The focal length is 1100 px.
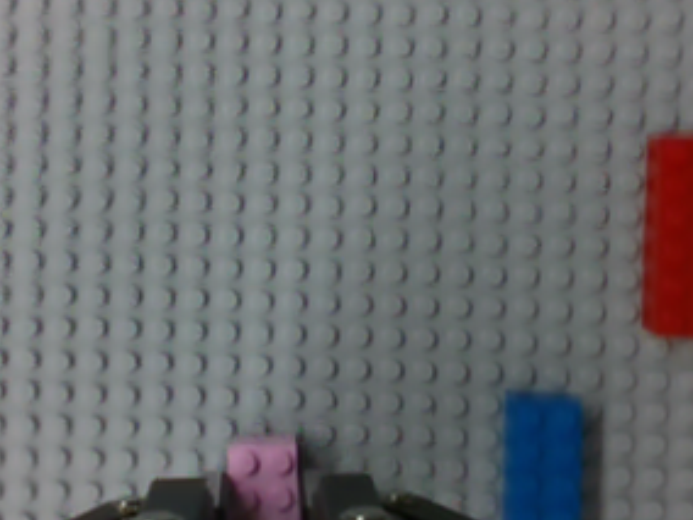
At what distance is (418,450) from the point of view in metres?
0.27

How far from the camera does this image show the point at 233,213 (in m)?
0.26

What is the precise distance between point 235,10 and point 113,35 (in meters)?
0.03

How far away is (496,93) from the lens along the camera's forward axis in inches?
10.30

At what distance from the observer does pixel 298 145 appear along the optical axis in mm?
258

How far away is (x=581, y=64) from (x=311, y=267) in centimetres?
8.0

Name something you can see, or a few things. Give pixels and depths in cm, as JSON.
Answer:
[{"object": "blue brick", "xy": [545, 472], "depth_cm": 25.9}, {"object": "red brick", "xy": [686, 235], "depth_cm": 25.5}, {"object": "small pink brick", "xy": [269, 469], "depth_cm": 24.9}, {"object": "grey baseplate", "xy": [106, 174], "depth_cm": 25.6}]

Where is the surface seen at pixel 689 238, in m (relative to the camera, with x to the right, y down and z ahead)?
(0.077, -0.005, 0.255)

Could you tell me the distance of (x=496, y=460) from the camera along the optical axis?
268 mm

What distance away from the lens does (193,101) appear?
0.26 metres

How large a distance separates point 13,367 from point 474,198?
0.12 metres

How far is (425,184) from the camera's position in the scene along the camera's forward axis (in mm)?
261

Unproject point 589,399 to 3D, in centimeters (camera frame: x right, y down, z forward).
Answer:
(5.7, 3.3, 26.8)

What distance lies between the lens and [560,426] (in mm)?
258

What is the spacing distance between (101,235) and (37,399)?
42 millimetres
